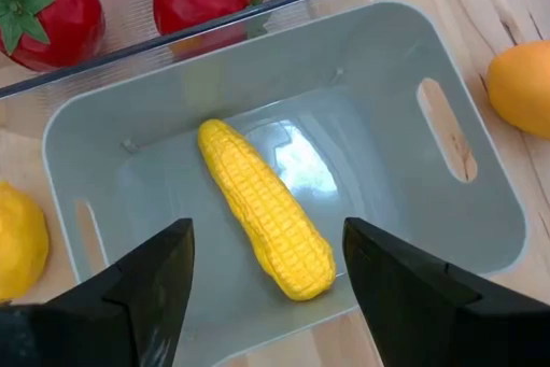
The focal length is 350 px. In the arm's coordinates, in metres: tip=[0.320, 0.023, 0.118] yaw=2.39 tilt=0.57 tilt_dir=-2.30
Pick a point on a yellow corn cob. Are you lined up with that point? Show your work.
Yellow corn cob: at (293, 252)
Spot straight below the gripper: (256, 244)
Gap right in the picture: about 0.019 m
Gap up in the picture: about -0.004 m
Picture right, in the arm's axes = (cos(yaw), sin(yaw)) = (cos(2.39), sin(2.39)) = (-0.731, 0.683)
Picture up, in the arm's axes = (-sin(yaw), cos(yaw)) = (-0.683, -0.731)
Move = gap right * picture right + gap up * picture up = 0.019 * (-0.731, 0.683) + (-0.004) * (-0.683, -0.731) = (-0.011, 0.016) m
New position = tip + move = (0.320, 0.023) + (-0.011, 0.016) = (0.309, 0.039) m
Distance to move = sqrt((-0.011)^2 + 0.016^2) = 0.019 m
Lined up (within 0.02 m)? 0.019 < 0.02, so yes
